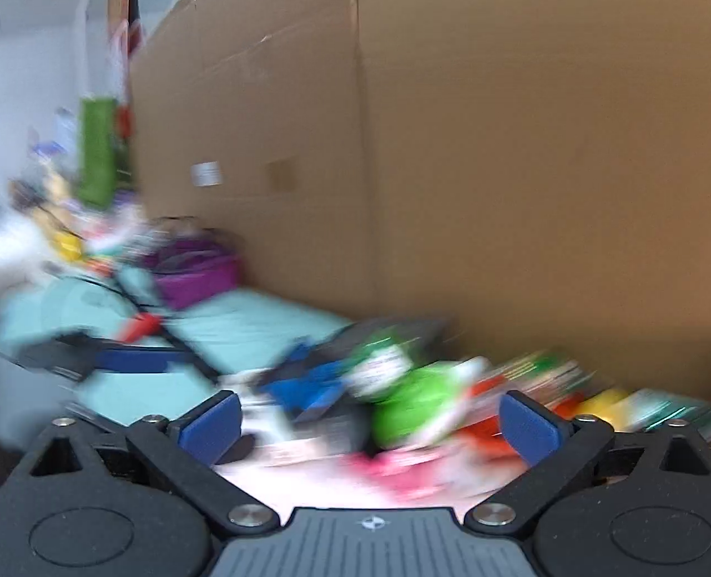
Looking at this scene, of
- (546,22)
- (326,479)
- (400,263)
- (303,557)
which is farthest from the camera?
(400,263)

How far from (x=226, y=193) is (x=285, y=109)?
0.747 ft

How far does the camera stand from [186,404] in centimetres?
43.1

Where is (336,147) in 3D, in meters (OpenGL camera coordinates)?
(-0.021, 0.149, -0.421)

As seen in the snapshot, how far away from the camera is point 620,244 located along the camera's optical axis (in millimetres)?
242

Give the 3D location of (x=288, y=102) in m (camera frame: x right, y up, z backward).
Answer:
(-0.082, 0.222, -0.454)

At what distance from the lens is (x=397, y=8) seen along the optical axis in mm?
301

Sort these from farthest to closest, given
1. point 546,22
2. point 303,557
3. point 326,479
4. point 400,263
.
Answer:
point 400,263 → point 326,479 → point 546,22 → point 303,557

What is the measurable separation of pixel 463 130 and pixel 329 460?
28.1cm

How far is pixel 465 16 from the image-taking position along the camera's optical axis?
26.2cm

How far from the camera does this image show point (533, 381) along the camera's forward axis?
0.27m

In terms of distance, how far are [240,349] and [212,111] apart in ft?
1.25

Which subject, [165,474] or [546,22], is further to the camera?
[546,22]

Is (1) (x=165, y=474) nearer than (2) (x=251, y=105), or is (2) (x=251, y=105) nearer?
(1) (x=165, y=474)

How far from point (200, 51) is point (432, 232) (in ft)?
1.70

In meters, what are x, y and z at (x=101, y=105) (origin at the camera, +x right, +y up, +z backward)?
(-0.715, 0.517, -0.917)

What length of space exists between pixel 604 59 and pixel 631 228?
0.12m

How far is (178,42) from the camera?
0.62 meters

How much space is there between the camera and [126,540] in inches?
1.82

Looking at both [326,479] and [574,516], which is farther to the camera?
[326,479]

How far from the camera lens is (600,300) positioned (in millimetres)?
267

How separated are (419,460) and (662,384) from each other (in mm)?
195

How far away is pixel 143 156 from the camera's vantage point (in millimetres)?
929
